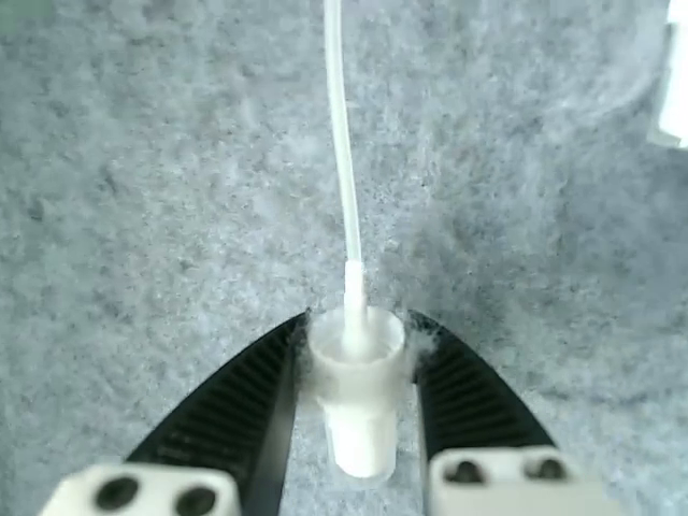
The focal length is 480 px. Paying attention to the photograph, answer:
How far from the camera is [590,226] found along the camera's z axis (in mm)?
129

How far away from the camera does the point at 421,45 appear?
117mm

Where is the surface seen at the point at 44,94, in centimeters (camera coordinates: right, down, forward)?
(-8.2, -4.5, 13.4)

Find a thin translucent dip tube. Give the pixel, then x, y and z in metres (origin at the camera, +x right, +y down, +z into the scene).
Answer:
(341, 141), at (-0.001, -0.031, 0.128)

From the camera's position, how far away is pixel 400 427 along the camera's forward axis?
0.531 ft

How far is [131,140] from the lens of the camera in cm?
13.6

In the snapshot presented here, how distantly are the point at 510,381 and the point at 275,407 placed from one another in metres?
0.084

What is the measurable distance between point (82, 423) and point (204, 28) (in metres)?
0.148

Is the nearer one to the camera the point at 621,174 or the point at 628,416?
the point at 621,174

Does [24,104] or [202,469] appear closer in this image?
[202,469]

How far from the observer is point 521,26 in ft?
0.368

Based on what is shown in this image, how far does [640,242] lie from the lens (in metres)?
0.129

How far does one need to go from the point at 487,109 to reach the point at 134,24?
91mm

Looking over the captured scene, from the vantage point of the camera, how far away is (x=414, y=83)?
0.394 feet

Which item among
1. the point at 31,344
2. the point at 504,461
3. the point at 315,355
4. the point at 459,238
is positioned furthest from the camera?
the point at 31,344

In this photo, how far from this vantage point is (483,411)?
94 mm

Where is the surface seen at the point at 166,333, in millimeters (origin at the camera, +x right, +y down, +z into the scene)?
(-59, 25, 161)

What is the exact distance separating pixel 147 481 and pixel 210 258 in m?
0.082
